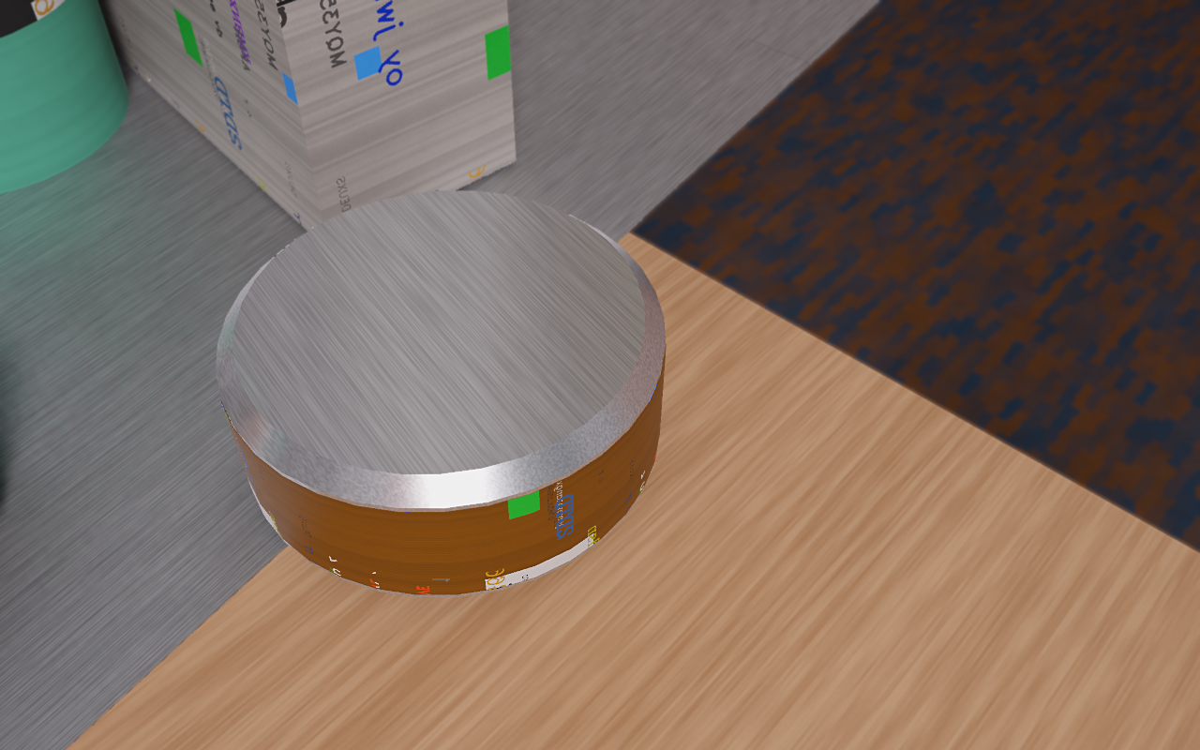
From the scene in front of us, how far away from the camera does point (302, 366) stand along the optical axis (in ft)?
0.665

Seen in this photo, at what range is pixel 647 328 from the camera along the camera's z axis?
211 mm

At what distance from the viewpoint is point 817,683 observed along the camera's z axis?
0.199 metres

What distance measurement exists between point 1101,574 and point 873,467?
0.047 metres

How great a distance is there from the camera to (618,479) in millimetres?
206

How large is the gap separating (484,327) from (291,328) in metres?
0.036

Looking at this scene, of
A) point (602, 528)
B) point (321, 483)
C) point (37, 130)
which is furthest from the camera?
point (37, 130)

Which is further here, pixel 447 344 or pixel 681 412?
pixel 681 412

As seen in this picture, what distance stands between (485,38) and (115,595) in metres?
0.151

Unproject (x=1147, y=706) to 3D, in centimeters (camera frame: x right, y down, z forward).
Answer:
(9.6, 5.8, 19.7)

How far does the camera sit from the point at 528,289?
217 millimetres

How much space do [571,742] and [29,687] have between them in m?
0.096

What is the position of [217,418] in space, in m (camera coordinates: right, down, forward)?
(-0.082, 0.009, 0.240)

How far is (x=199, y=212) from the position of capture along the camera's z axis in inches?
11.37

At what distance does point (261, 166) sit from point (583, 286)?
113mm

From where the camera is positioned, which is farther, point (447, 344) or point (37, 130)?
point (37, 130)

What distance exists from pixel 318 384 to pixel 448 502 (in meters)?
0.034

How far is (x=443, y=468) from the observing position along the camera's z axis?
0.187m

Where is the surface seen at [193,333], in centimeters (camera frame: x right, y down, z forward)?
(-9.3, -1.0, 25.8)

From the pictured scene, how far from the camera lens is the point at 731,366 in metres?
0.253

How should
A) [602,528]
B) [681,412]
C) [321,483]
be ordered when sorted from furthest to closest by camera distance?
1. [681,412]
2. [602,528]
3. [321,483]

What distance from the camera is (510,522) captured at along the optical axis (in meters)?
0.193
